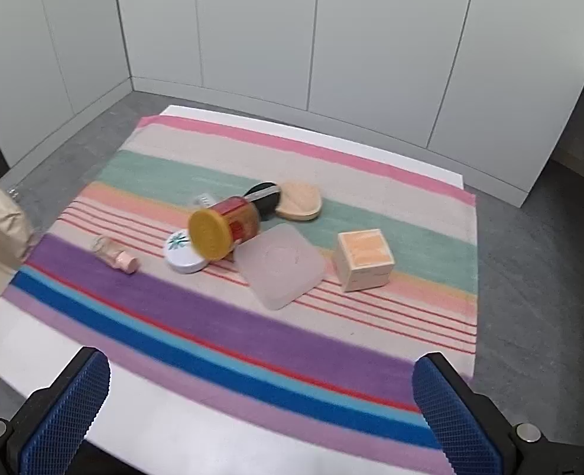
depth offset pixel (x=486, y=248) relative to the wooden cube box at (x=365, y=260) - 70.5 cm
range to the striped cloth at (x=258, y=343) - 35.4 cm
viewer distance to the frosted square lid at (x=281, y=264) - 39.7 cm
3D dist the frosted square lid at (x=281, y=264) to pixel (x=219, y=336) - 10.3 cm
more distant of the white desk at (x=234, y=473) / the white round tin at (x=187, y=258) - The white round tin
